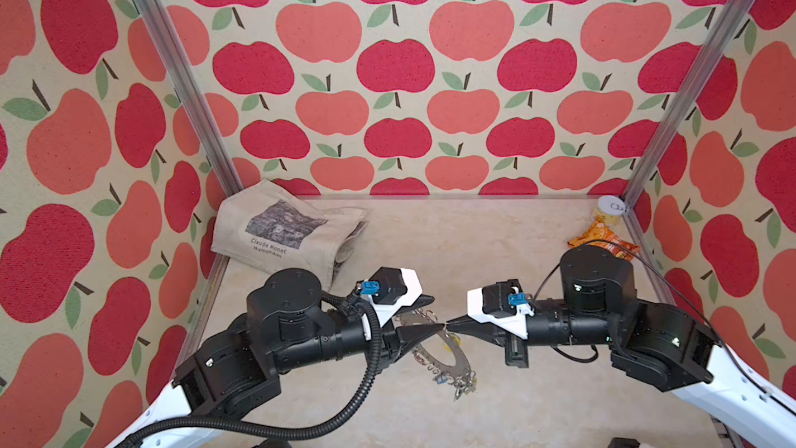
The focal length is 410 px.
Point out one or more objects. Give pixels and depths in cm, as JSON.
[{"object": "small yellow white can", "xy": [609, 206], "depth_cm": 113.7}]
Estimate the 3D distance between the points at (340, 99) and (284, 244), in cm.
39.3
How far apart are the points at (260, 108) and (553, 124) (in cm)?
77.8
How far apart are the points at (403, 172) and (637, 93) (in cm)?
64.3
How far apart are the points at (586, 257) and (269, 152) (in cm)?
97.0
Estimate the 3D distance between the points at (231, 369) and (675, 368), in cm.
44.7
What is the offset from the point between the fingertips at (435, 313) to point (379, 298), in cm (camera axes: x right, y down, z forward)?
-6.5, -3.7, -11.5
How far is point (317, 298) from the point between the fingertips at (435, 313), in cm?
18.6
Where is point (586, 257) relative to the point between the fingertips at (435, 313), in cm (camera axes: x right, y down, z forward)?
15.9, -7.7, -9.1
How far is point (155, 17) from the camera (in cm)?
85.8
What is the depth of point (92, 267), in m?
0.700
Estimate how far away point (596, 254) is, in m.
0.444
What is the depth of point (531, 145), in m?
1.149
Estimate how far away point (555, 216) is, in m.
1.197
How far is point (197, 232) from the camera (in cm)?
105.5
